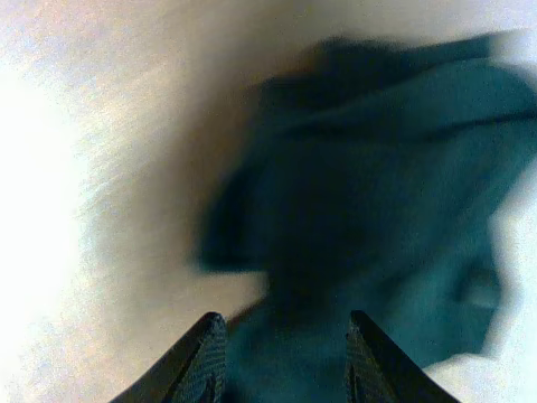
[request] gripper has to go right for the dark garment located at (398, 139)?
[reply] Yes.
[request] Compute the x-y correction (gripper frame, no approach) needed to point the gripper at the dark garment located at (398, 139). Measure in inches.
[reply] Right: 2.2 inches / up: 1.0 inches.
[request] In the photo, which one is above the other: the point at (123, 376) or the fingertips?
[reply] The fingertips.
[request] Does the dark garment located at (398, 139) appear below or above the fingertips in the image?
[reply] Above.
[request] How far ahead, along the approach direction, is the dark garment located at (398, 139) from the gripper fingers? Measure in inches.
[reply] 3.5 inches.
